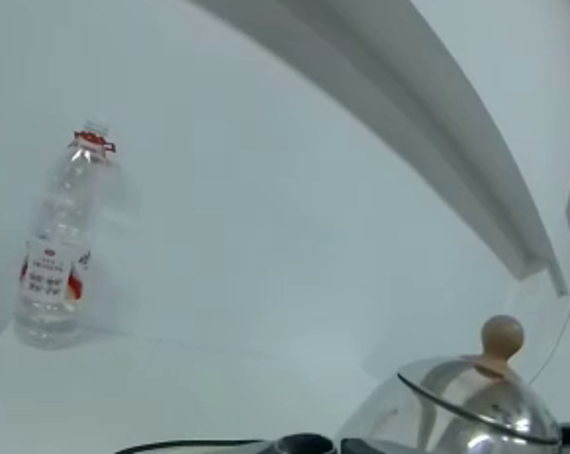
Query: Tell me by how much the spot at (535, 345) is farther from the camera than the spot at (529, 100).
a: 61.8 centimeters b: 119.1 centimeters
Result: a
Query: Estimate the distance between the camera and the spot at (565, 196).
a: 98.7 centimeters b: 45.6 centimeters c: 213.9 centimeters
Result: a
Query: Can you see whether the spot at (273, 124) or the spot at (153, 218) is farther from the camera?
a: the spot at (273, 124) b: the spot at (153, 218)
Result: a
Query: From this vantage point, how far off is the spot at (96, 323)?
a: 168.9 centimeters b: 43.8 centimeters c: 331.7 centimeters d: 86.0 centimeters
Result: b
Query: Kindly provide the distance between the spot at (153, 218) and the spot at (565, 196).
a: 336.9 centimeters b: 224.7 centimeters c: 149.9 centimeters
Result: c
